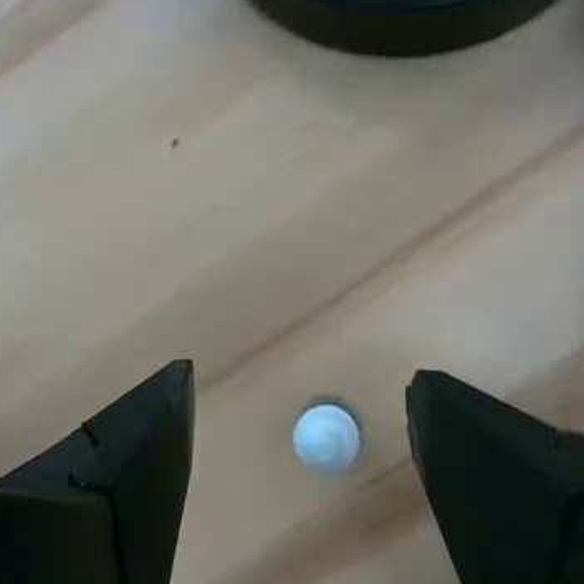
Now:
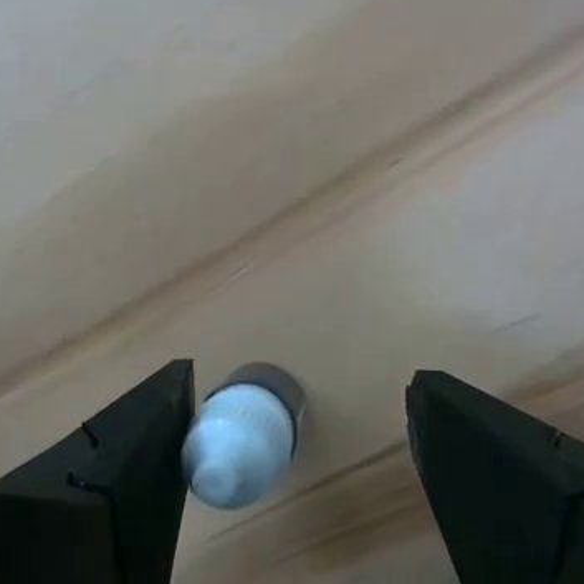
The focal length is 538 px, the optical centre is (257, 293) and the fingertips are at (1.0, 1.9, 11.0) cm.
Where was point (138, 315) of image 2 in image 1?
[234, 374]
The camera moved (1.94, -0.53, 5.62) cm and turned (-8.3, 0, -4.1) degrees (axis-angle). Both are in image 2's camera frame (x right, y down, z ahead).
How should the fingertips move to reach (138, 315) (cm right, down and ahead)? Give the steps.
Match in image 1: (234, 374)
Lens distortion: small
With the camera's turn undone = (234, 374) rotated by (8.3, 0, 4.1) degrees = (231, 294)
Parallax in x = 231 − 138 = 93 px
Pixels from centre = 231 − 257 = -26 px
Depth = (focal length × move right − pixels from centre × move ahead) / parallax = (538 × 1.94 − (-26) × 5.62) / 93 = (1043.72 − (-146.12)) / 93 = 1189.84 / 93 = 12.8 cm
Right of the camera = (x − centre x) × depth / focal length = (138 − 257) × 12.8 / 538 = -2.8 cm
Down from the camera = (y − centre y) × depth / focal length = (315 − 293) × 12.8 / 538 = 0.5 cm
Offset = (right, down, depth) − fingertips = (-2.8, 0.5, 12.8) − (1.0, 1.9, 11.0) = (-3.8, -1.4, 1.8) cm
Between the fingers? no
